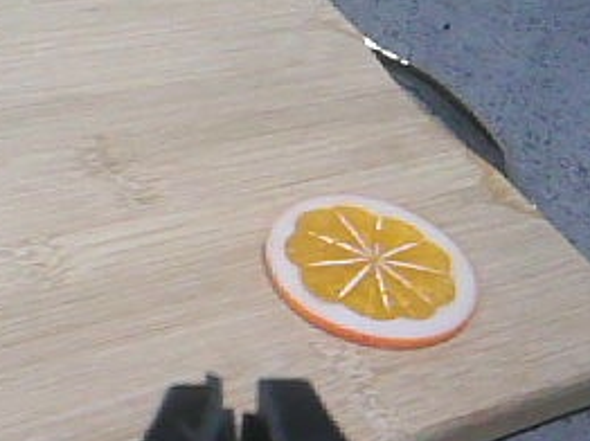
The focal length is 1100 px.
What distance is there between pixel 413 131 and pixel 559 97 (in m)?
0.091

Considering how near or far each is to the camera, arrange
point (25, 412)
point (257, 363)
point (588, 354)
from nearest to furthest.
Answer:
point (25, 412)
point (257, 363)
point (588, 354)

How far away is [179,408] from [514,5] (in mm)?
393

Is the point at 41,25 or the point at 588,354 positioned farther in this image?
the point at 41,25

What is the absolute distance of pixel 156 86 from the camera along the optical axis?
13.92 inches

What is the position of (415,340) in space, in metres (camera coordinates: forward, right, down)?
(0.284, 0.031, 0.031)

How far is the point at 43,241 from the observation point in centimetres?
28.9

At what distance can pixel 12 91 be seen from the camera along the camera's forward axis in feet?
1.105

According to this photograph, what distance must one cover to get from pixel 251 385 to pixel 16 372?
0.056 metres

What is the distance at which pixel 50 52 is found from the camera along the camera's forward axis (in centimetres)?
35.7

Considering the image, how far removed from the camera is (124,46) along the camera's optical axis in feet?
1.209

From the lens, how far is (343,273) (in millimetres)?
296

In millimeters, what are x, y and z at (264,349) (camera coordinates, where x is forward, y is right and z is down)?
(276, -8, 32)

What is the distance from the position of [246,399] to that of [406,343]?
46 millimetres

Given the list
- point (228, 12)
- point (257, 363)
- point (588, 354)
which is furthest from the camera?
point (228, 12)

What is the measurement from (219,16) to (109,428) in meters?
0.189

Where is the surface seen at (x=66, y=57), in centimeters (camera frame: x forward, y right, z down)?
(35.6, -7.5, -5.3)

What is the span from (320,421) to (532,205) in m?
0.243

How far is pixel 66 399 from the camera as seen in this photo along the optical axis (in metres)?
0.252

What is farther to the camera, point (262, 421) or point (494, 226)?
point (494, 226)

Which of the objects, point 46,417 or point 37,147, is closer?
point 46,417

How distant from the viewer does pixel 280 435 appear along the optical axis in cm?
10.8

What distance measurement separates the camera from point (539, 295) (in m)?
0.311
